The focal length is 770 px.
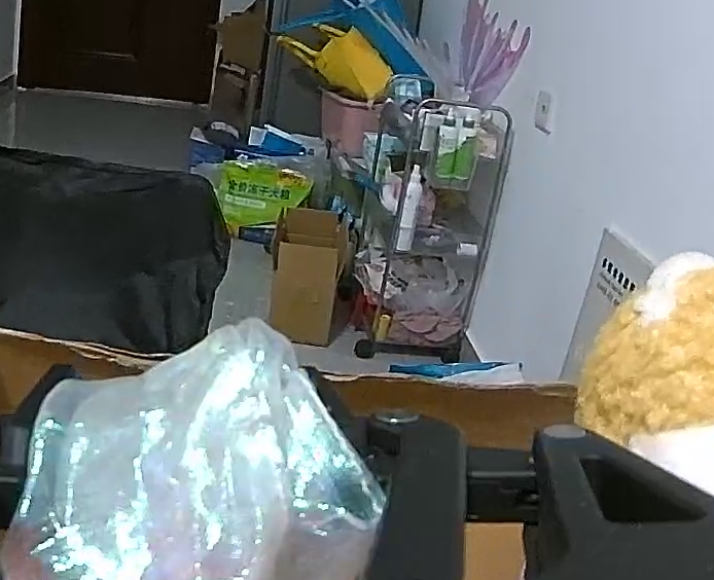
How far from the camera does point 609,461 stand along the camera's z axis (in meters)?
0.100

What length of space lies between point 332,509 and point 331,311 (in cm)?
204.9

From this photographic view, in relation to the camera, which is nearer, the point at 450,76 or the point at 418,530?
the point at 418,530

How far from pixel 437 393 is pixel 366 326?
1790 millimetres

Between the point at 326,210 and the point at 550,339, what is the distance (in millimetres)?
1095

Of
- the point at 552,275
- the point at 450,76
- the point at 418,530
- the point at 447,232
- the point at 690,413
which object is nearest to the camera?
the point at 418,530

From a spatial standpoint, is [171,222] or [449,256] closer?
[171,222]

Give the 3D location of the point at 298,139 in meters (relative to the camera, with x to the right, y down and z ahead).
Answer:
(-0.203, -0.535, 2.705)

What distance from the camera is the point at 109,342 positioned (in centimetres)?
103.9

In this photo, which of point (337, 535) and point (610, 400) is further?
point (610, 400)

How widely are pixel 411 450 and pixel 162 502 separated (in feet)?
0.110

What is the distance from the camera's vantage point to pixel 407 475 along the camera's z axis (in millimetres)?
94

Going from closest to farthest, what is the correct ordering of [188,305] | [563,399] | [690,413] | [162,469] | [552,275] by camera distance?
[162,469], [690,413], [563,399], [188,305], [552,275]

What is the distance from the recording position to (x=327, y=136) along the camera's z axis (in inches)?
103.99

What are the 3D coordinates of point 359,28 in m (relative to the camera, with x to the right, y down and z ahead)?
(0.026, -0.835, 2.387)

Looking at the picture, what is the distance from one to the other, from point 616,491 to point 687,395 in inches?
2.87

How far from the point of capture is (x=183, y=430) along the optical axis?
0.354 feet

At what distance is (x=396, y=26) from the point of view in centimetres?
211.6

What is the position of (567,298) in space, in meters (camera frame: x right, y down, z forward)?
(0.430, 0.025, 1.531)

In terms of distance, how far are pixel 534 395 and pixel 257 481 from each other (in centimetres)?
22.2

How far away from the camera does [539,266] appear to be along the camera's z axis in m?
1.669

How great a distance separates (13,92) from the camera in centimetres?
422.1

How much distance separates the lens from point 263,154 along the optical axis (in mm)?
2676
